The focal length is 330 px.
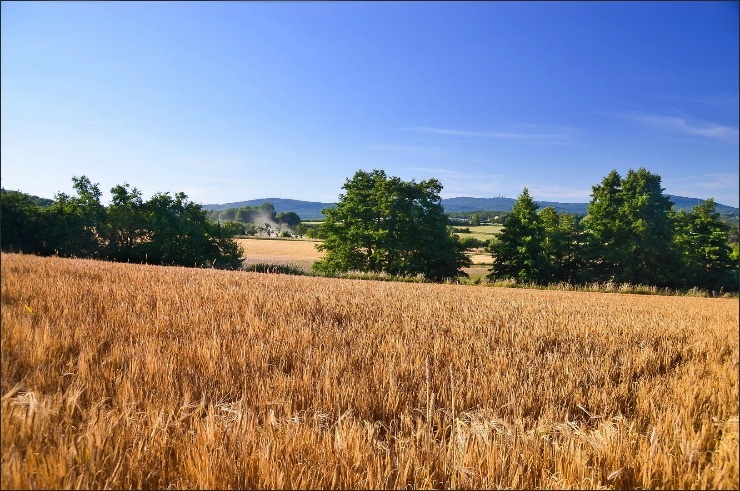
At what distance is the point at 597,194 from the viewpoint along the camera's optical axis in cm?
4634

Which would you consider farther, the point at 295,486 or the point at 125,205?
the point at 125,205

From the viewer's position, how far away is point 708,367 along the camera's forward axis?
2875 mm

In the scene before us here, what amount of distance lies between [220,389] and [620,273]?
49056 mm

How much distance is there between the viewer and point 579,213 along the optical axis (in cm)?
5644

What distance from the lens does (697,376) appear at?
2717 millimetres

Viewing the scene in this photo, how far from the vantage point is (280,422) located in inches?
76.3

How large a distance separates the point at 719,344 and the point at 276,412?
4.29 meters

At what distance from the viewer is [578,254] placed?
43031 mm

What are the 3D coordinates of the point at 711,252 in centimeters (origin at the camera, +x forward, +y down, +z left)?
(3794, 80, -3881)

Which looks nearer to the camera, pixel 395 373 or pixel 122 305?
pixel 395 373

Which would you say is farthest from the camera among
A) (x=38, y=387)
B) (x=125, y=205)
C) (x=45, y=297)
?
(x=125, y=205)

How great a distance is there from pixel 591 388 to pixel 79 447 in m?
3.35

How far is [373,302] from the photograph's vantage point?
6.84m

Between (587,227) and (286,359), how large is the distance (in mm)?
51431

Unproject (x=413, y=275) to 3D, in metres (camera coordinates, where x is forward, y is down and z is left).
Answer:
(37.47, 3.34, -4.87)

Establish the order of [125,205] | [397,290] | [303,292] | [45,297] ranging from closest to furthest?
[45,297]
[303,292]
[397,290]
[125,205]

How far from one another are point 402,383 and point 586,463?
1.26 metres

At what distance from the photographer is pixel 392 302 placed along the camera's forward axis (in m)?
7.07

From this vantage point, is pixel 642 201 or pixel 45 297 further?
pixel 642 201

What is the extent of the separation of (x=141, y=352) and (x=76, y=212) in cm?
3641

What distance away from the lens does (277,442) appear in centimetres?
172

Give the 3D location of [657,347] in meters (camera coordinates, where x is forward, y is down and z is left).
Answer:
(4.05, 1.24, -3.48)
